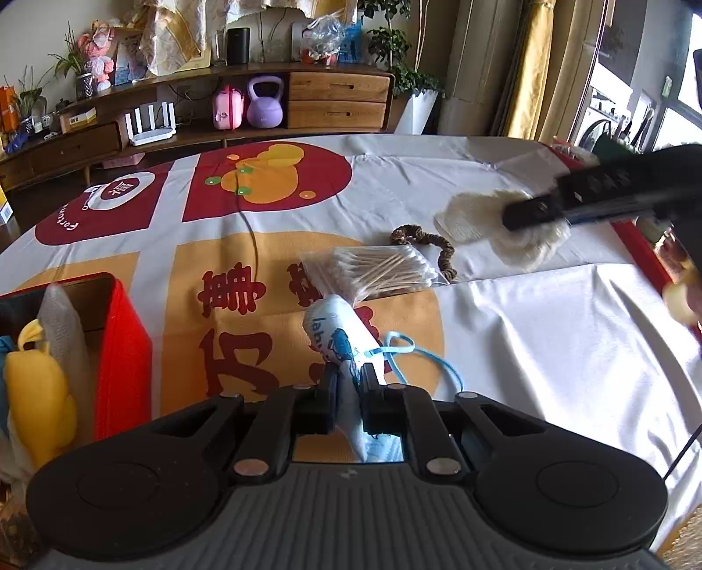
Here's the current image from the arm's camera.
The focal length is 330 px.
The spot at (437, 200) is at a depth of 40.0 centimetres.
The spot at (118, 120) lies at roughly 113.0 centimetres from the camera.
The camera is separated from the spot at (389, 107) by 151.4 centimetres.
